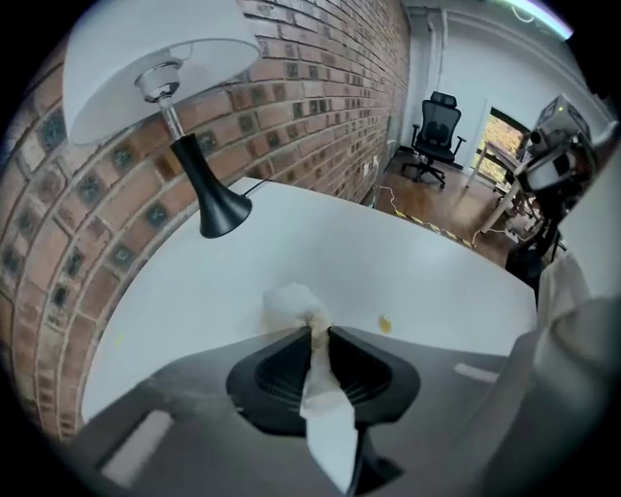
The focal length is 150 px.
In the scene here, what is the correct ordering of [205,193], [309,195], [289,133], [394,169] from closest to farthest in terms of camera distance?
1. [205,193]
2. [309,195]
3. [289,133]
4. [394,169]

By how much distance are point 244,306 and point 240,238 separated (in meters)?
0.096

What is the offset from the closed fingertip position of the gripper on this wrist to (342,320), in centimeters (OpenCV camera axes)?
(1.5, 0.4, 0.8)

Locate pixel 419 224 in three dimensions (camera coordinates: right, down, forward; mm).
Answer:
(944, -266, 1155)

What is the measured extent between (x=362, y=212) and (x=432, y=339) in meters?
0.167

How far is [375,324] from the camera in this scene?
4.44 inches

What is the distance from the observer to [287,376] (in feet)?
0.233

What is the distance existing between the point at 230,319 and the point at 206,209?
15.8cm

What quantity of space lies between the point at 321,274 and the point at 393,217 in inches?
4.93

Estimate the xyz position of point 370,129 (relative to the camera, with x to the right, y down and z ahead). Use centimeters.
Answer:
(37.6, -85.3, 79.4)

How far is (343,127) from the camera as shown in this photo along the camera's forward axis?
549 millimetres

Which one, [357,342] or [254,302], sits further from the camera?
[254,302]

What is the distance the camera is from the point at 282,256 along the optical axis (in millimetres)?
163

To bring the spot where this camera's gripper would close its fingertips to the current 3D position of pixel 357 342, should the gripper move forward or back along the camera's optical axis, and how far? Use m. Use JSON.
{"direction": "back", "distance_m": 0.034}

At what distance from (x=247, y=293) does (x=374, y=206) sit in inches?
47.30

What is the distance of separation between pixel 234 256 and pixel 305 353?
139mm

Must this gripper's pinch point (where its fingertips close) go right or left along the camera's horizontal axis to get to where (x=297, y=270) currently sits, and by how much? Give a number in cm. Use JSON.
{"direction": "left", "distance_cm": 2.6}

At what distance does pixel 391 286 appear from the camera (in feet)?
0.427

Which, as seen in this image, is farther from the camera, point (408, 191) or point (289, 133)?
point (408, 191)

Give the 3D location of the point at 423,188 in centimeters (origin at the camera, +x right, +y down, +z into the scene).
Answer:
(132.0, -79.8, 146.9)

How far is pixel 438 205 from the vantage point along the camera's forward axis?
129.0cm

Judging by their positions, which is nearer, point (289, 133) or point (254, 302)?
point (254, 302)

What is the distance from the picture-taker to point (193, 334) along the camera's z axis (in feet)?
0.385

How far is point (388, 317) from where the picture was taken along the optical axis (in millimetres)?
114

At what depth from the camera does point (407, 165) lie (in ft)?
5.657

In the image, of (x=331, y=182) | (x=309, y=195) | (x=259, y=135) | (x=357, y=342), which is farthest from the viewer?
(x=331, y=182)

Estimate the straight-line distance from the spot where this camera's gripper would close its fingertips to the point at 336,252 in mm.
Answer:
74
